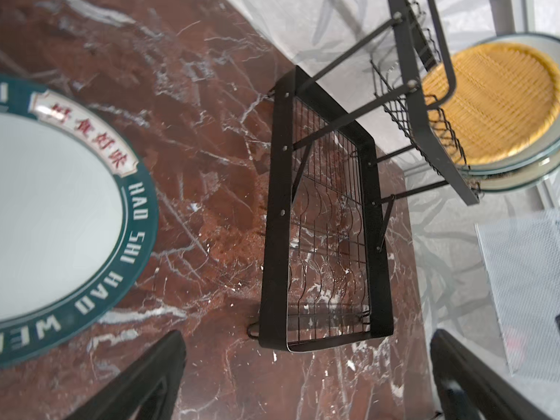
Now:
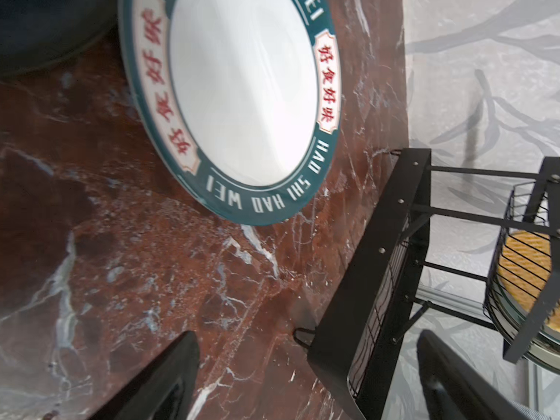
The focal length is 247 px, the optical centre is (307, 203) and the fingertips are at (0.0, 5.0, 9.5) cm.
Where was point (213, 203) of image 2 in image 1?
[16, 355]
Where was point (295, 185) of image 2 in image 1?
[128, 247]
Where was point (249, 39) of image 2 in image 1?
out of view
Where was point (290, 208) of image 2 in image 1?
[132, 273]
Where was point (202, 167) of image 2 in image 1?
out of view
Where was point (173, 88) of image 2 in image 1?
out of view
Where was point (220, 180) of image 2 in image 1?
[17, 326]
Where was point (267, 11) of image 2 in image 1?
out of view
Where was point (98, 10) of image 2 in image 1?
out of view
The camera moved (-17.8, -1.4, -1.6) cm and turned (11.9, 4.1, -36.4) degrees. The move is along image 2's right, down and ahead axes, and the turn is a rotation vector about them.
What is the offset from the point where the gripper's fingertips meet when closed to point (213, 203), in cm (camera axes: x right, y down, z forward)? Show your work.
Match in image 1: (16, 355)
Lens distortion: small
Without the rotation = (16, 355) rotated by (-11.9, -4.1, 36.4) degrees = (-114, 189)
Parallax in x = -114 − 213 = -327 px
Pixels from centre = -114 − 307 = -421 px
Depth = (focal length × move right − pixels from centre × move ahead) / parallax = (247 × (-17.8) − (-421) × (-1.6)) / (-327) = (-4396.6 − 673.6) / (-327) = -5070.2 / (-327) = 15.5 cm
Right of the camera = (x − centre x) × depth / focal length = (213 − 307) × 15.5 / 247 = -5.9 cm
Down from the camera = (y − centre y) × depth / focal length = (203 − 203) × 15.5 / 247 = 0.0 cm
Offset = (right, down, depth) − fingertips = (-5.9, 0.0, 15.5) − (0.0, 5.0, 9.5) = (-5.9, -5.0, 6.0) cm
Between the fingers? no
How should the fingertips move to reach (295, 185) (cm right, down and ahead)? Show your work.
Match in image 1: (128, 247)
Lens distortion: small
Without the rotation = (128, 247) rotated by (-11.9, -4.1, 36.4) degrees = (92, 171)
Parallax in x = 92 − 295 = -203 px
Pixels from centre = 92 − 307 = -215 px
Depth = (focal length × move right − pixels from centre × move ahead) / parallax = (247 × (-17.8) − (-215) × (-1.6)) / (-203) = (-4396.6 − 344) / (-203) = -4740.6 / (-203) = 23.4 cm
Right of the camera = (x − centre x) × depth / focal length = (295 − 307) × 23.4 / 247 = -1.1 cm
Down from the camera = (y − centre y) × depth / focal length = (185 − 203) × 23.4 / 247 = -1.7 cm
Offset = (right, down, depth) − fingertips = (-1.1, -1.7, 23.4) − (0.0, 5.0, 9.5) = (-1.1, -6.7, 13.9) cm
Between the fingers? no
